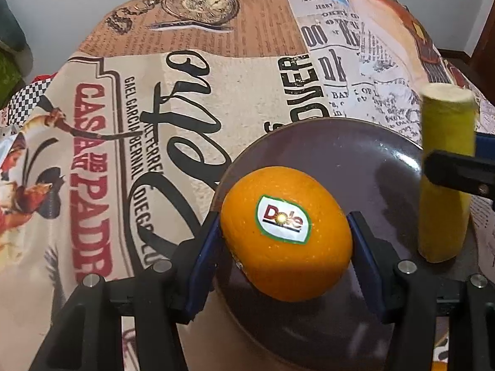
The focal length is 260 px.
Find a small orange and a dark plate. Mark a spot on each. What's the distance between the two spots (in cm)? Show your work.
Small orange: pixel (286, 232), depth ≈ 8.3 cm
Dark plate: pixel (368, 166), depth ≈ 20.1 cm
Gap across the image ≈ 6.7 cm
Depth gap = 20.1 - 8.3 = 11.8 cm
Distance = sqrt(gap across the image^2 + depth gap^2) = sqrt(6.7^2 + 11.8^2) = 13.6 cm
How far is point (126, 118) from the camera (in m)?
0.226
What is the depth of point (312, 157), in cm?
19.9
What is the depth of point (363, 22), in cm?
37.0
